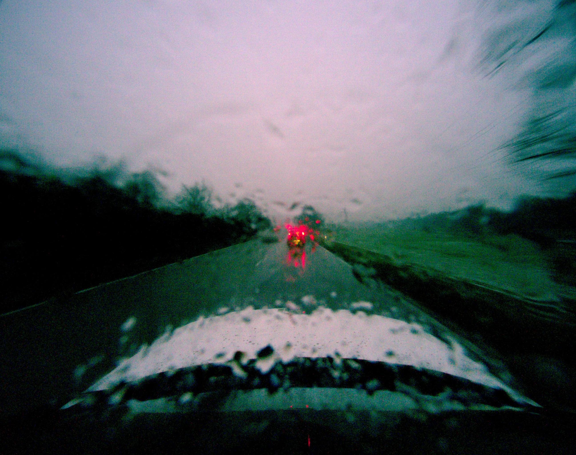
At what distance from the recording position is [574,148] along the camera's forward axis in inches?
201

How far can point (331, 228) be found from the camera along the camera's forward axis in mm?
20812

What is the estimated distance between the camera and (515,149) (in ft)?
20.0

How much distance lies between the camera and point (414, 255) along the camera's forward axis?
30.8 m

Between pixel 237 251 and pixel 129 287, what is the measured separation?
8.93 metres

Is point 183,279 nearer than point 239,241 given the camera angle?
Yes

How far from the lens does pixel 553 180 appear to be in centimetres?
608

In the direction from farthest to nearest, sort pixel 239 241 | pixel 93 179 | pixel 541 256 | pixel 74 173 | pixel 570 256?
pixel 239 241, pixel 93 179, pixel 74 173, pixel 541 256, pixel 570 256

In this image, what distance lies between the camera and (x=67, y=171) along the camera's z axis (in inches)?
430

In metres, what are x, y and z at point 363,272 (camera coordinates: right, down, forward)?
(2.43, 1.55, 7.35)

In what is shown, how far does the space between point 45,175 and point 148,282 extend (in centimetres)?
921

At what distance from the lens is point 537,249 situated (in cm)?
536

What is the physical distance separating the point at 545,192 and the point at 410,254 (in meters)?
29.9

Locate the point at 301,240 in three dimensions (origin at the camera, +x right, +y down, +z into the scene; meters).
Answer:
(0.75, 1.19, 17.61)

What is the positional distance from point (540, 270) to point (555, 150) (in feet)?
9.71

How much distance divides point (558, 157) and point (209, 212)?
2895 centimetres

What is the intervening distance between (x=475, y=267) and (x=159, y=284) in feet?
86.5

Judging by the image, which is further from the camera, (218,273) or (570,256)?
(218,273)

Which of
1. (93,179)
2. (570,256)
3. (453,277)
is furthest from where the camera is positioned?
(453,277)

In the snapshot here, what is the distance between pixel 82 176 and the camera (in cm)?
1236

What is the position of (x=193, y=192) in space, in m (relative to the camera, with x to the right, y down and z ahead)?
(-12.54, -4.27, 27.44)

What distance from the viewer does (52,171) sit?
11.3 m
